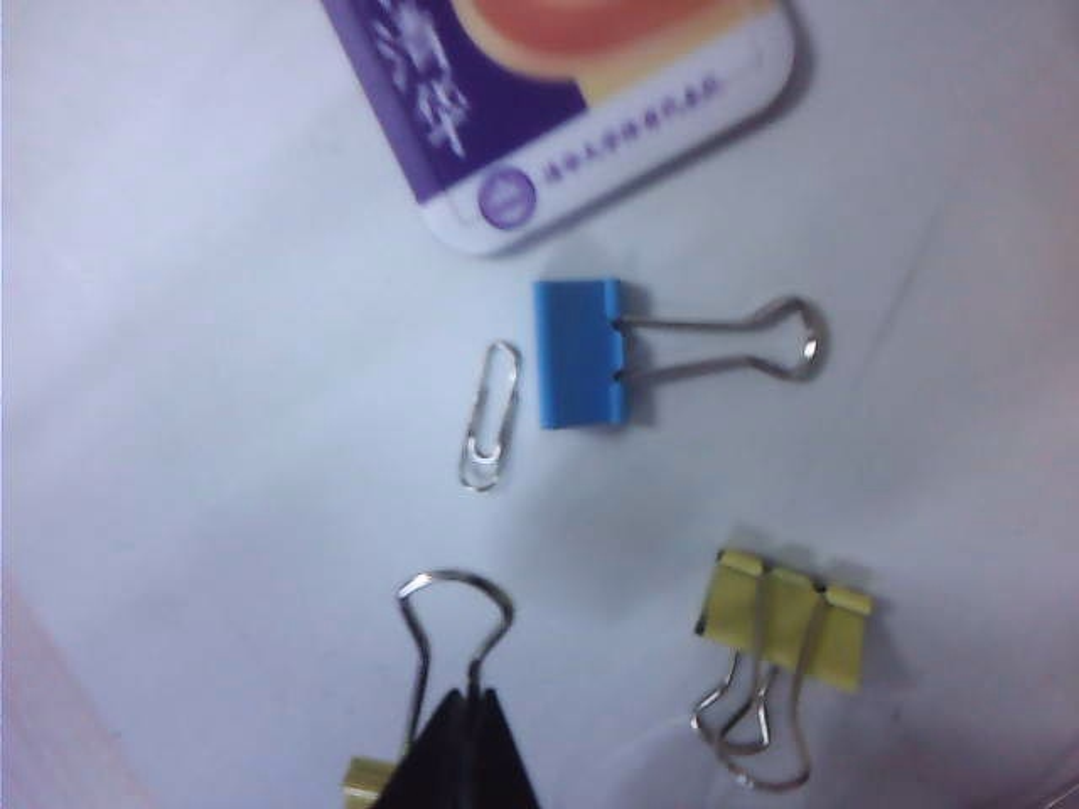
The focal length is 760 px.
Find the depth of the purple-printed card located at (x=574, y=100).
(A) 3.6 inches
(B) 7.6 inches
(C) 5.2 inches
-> (C) 5.2 inches
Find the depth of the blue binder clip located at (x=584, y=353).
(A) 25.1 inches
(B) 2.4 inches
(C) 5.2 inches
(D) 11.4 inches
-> (C) 5.2 inches
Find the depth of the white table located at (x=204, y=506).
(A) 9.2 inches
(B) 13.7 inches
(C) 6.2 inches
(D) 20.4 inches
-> (C) 6.2 inches
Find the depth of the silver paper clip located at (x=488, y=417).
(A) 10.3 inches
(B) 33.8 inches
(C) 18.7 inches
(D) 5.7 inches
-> (D) 5.7 inches
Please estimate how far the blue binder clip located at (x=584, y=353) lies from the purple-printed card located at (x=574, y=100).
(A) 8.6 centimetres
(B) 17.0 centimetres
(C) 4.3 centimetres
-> (C) 4.3 centimetres
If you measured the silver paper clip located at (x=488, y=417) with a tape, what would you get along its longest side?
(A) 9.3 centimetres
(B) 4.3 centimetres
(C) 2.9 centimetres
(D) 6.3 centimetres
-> (C) 2.9 centimetres
